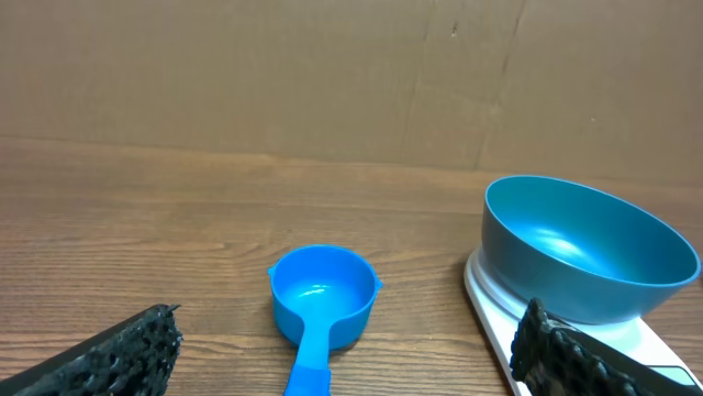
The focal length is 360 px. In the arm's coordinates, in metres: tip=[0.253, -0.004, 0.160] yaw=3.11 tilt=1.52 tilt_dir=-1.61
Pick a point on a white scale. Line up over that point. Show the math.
White scale: pixel (489, 308)
Spot straight below the gripper: below the image
Offset right in the image ≈ 0.142 m
Offset up in the image ≈ 0.165 m
Image right, in the arm's axes = (cos(yaw), sin(yaw)) = (cos(3.11), sin(3.11)) = (-1.000, 0.032)
Image up, in the arm's axes = (-sin(yaw), cos(yaw)) = (-0.032, -1.000)
Move = offset right * image right + offset up * image up = 0.142 * (-1.000, 0.032) + 0.165 * (-0.032, -1.000) = (-0.147, -0.160) m
Target = tip + move = (0.253, -0.004) + (-0.147, -0.160) = (0.106, -0.164) m
Distance to move = sqrt((-0.147)^2 + (-0.160)^2) = 0.217 m
Lined up before moving (within 0.02 m)? 0.217 >= 0.02, so no
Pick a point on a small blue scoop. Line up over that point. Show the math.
Small blue scoop: pixel (320, 306)
Spot straight below the gripper: below the image
Offset right in the image ≈ -0.008 m
Offset up in the image ≈ 0.168 m
Image right, in the arm's axes = (cos(yaw), sin(yaw)) = (cos(3.11), sin(3.11)) = (-1.000, 0.032)
Image up, in the arm's axes = (-sin(yaw), cos(yaw)) = (-0.032, -1.000)
Move = offset right * image right + offset up * image up = -0.008 * (-1.000, 0.032) + 0.168 * (-0.032, -1.000) = (0.003, -0.168) m
Target = tip + move = (0.253, -0.004) + (0.003, -0.168) = (0.256, -0.172) m
Distance to move = sqrt(0.003^2 + (-0.168)^2) = 0.168 m
Lined up before moving (within 0.02 m)? 0.168 >= 0.02, so no
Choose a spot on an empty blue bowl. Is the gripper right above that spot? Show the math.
Empty blue bowl: pixel (588, 252)
Spot straight below the gripper: below the image
Offset right in the image ≈ 0.262 m
Offset up in the image ≈ 0.230 m
Image right, in the arm's axes = (cos(yaw), sin(yaw)) = (cos(3.11), sin(3.11)) = (-1.000, 0.032)
Image up, in the arm's axes = (-sin(yaw), cos(yaw)) = (-0.032, -1.000)
Move = offset right * image right + offset up * image up = 0.262 * (-1.000, 0.032) + 0.230 * (-0.032, -1.000) = (-0.269, -0.222) m
Target = tip + move = (0.253, -0.004) + (-0.269, -0.222) = (-0.016, -0.226) m
Distance to move = sqrt((-0.269)^2 + (-0.222)^2) = 0.349 m
Lined up (within 0.02 m)? 0.349 >= 0.02, so no
